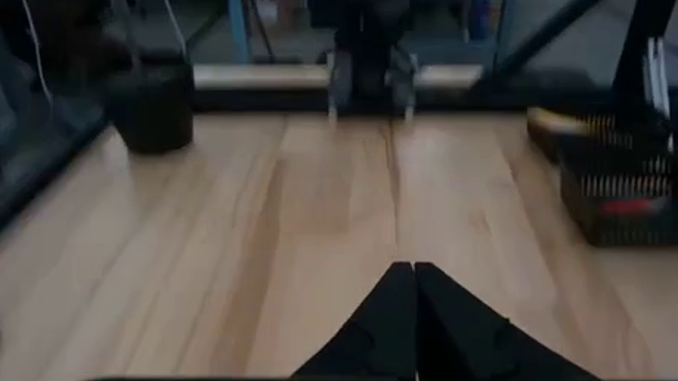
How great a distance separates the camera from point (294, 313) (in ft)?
1.266

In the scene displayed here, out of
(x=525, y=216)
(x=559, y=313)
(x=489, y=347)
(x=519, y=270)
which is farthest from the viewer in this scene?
(x=525, y=216)

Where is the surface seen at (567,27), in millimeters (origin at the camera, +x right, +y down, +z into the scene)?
(298, -213, 605)

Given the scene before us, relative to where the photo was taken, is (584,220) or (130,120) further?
(130,120)

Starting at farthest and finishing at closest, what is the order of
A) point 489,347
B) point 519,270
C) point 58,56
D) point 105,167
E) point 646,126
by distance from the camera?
1. point 58,56
2. point 105,167
3. point 646,126
4. point 519,270
5. point 489,347

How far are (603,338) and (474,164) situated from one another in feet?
0.869

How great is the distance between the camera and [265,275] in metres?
0.426

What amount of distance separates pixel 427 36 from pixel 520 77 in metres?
2.654

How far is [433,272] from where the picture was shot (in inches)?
3.85

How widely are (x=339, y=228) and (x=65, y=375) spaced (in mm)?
251

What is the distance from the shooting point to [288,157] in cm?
59.6

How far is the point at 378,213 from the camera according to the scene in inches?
19.45

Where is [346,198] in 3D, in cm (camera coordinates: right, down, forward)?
(0.9, 0.9, 51.7)

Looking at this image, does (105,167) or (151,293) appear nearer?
(151,293)

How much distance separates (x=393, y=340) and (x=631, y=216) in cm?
43.4

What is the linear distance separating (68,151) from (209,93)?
207 millimetres

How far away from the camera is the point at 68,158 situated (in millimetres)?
602

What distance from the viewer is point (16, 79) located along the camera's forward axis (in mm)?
2681

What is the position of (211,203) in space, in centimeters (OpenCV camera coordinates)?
(-13.4, 1.4, 52.3)

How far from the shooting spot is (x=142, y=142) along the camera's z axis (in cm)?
59.4

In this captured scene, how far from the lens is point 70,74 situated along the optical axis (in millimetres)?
2980

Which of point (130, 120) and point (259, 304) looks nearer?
point (259, 304)

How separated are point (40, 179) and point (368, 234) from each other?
37.3cm
